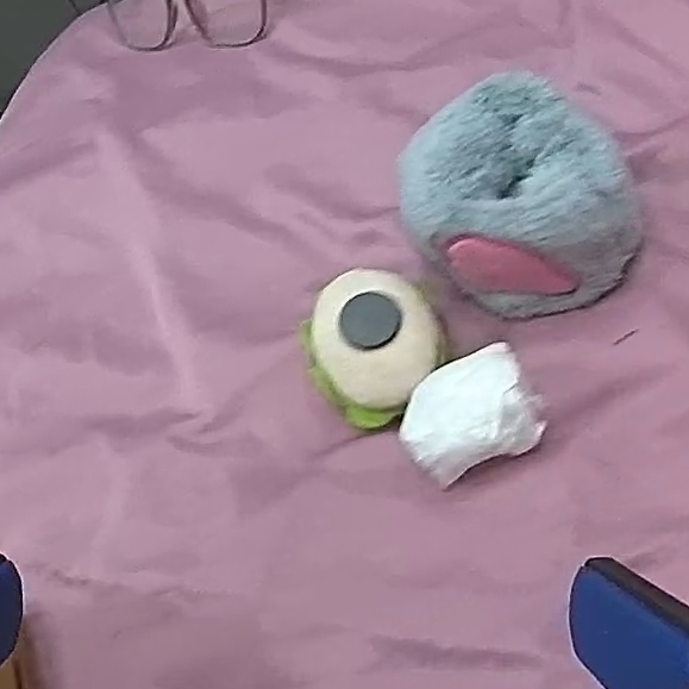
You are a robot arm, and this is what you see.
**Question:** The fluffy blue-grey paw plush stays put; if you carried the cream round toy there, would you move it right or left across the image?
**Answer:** Right

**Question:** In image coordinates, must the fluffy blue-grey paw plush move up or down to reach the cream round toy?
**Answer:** Down

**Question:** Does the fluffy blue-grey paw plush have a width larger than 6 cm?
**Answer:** Yes

